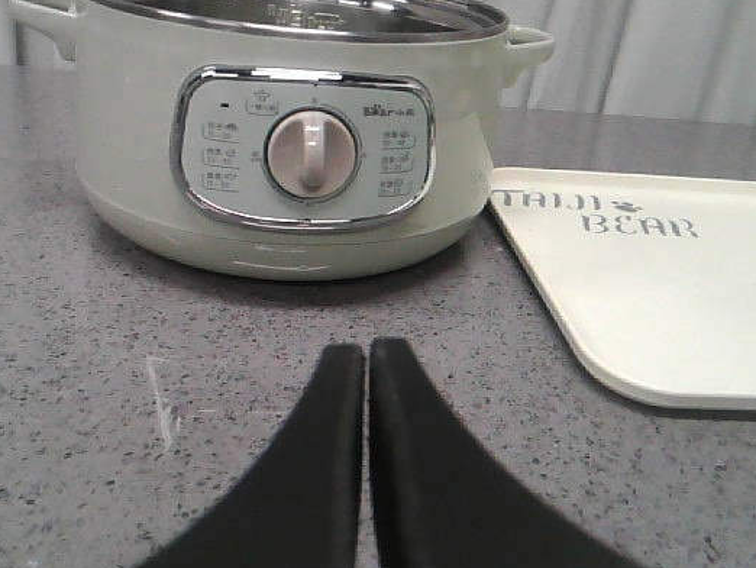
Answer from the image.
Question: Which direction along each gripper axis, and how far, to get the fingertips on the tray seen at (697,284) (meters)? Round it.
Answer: Right: 0.20 m, down: 0.12 m and forward: 0.26 m

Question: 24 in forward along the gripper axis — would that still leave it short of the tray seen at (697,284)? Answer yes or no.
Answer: No

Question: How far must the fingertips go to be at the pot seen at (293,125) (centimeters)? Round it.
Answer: 20 cm

